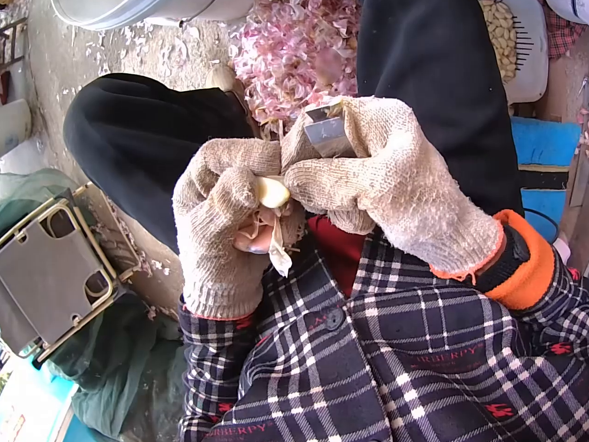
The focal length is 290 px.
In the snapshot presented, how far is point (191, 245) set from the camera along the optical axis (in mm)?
172

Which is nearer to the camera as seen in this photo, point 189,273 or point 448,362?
point 448,362

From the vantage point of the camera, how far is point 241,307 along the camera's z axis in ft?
0.70

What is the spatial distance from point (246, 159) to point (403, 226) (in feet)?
0.29

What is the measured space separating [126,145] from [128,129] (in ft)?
0.05

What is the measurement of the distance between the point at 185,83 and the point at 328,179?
2.090 feet

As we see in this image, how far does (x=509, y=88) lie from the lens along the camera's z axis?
0.43 metres

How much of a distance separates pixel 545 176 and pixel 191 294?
563mm

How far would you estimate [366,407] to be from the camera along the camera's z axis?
0.12 metres

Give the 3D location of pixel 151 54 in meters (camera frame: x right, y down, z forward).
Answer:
(-0.398, -0.433, 0.596)

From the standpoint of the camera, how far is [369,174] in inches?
4.84

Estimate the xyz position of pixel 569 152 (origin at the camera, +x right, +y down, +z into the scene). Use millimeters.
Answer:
(481, -122, 315)

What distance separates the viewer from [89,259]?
98.6 centimetres

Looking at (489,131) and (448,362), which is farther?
(489,131)

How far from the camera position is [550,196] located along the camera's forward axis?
37.8cm

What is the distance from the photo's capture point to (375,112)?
134mm

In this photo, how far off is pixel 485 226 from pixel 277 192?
0.12m

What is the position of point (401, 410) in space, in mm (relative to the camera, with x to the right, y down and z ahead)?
(49, 94, 110)

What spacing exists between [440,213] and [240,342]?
19.5 centimetres

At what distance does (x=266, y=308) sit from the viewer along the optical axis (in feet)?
0.78
